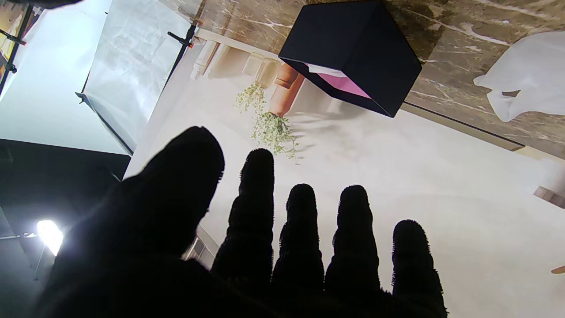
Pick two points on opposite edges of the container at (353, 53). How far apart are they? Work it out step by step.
Real size: about 17.3 cm
Opposite edges: (297, 16), (414, 81)
Size in the image = sqrt((414 - 297)^2 + (81 - 16)^2) = 134 px
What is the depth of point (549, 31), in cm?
16.6
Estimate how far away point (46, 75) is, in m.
1.881
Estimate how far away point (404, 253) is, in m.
0.116
